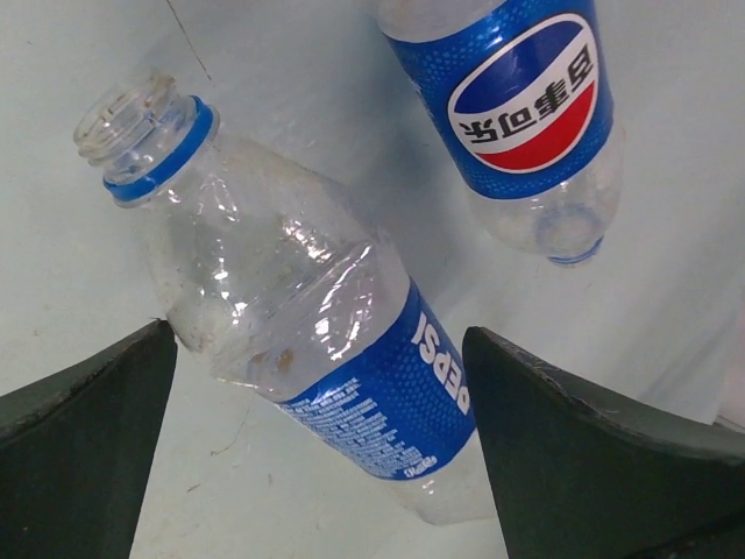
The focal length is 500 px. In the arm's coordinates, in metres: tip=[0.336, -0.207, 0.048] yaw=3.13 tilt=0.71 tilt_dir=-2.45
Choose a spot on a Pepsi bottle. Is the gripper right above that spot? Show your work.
Pepsi bottle: pixel (502, 57)
Spot straight below the gripper: (314, 339)
Error right in the picture ≈ 0.056 m
Error up in the picture ≈ 0.077 m
Picture right, in the arm's axes = (cos(yaw), sin(yaw)) = (cos(3.13), sin(3.13)) = (-1.000, 0.012)
Picture up, in the arm's axes = (-sin(yaw), cos(yaw)) = (-0.012, -1.000)
Move = error right * picture right + error up * picture up = 0.056 * (-1.000, 0.012) + 0.077 * (-0.012, -1.000) = (-0.057, -0.076) m
New position = tip + move = (0.336, -0.207) + (-0.057, -0.076) = (0.279, -0.283) m
Length of the move = sqrt((-0.057)^2 + (-0.076)^2) = 0.095 m
Lined up (within 0.02 m)? 0.095 >= 0.02, so no
